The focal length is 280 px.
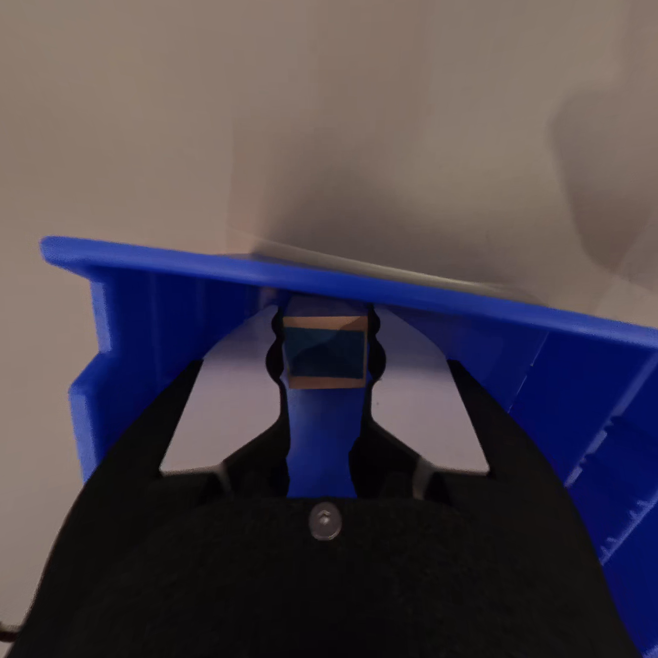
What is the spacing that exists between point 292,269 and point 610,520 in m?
0.179

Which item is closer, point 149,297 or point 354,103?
point 149,297

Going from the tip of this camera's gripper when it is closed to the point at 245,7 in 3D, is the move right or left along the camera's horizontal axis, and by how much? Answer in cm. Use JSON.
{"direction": "left", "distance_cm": 3.5}

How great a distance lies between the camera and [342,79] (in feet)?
0.421

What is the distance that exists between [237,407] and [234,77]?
14.9 cm

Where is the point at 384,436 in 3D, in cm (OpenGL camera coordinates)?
(1.4, -2.7, -6.8)

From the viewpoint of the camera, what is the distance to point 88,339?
17.3 cm

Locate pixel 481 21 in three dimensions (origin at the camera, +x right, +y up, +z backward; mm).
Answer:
(67, 135, -121)

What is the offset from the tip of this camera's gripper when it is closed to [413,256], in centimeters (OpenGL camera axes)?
(4.9, 3.1, -1.3)

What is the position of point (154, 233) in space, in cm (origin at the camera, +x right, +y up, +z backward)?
(-9.6, 5.2, -15.2)

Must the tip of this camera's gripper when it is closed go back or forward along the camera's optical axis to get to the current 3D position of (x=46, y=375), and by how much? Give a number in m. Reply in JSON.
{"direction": "forward", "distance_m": 0.039}

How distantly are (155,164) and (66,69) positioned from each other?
5.0 cm

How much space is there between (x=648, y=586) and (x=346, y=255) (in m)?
0.191

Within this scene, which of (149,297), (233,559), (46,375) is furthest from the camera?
(46,375)

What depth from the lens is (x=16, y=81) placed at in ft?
0.421

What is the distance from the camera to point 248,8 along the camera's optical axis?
120 millimetres

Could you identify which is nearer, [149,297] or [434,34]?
[149,297]

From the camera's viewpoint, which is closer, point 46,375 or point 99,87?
point 99,87

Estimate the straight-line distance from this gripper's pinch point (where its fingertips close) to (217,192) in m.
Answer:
0.084

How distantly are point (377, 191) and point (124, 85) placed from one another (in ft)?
0.422

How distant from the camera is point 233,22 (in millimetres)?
121

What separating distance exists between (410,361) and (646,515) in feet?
0.407

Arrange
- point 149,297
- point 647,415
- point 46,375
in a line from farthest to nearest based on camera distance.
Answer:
point 46,375 > point 647,415 > point 149,297

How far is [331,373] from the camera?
0.134 m

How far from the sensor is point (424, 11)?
0.120 meters

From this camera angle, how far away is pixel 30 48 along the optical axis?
124mm

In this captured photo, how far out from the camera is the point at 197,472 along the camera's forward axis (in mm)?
60
